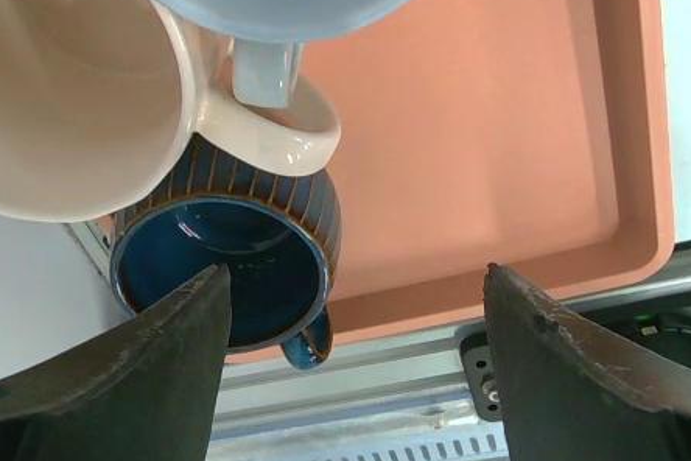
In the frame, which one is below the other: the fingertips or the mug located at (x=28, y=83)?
the fingertips
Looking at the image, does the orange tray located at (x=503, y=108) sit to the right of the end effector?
yes
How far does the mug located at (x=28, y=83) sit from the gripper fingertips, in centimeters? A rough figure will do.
13 cm
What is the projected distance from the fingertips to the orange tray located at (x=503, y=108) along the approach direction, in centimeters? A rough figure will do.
10 cm
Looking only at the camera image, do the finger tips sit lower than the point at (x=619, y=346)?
no
